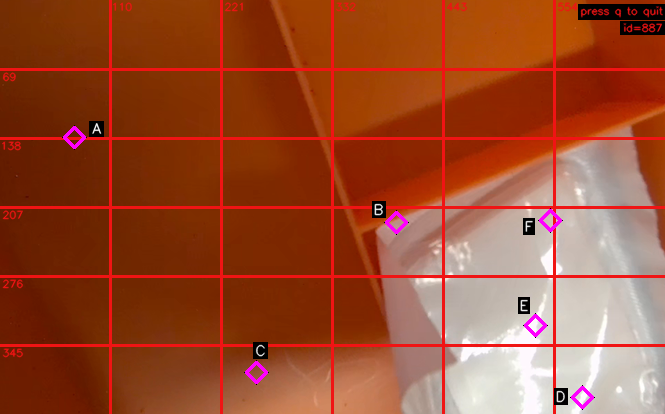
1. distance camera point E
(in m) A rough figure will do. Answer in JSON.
{"estimate_m": 0.11}
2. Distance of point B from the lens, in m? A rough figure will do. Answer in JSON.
{"estimate_m": 0.10}
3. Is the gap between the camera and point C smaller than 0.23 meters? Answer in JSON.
{"estimate": true}
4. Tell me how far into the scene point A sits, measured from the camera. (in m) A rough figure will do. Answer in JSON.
{"estimate_m": 0.11}
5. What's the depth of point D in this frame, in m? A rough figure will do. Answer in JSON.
{"estimate_m": 0.11}
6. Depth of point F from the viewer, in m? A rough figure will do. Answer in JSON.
{"estimate_m": 0.10}
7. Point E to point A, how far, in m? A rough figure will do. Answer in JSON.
{"estimate_m": 0.11}
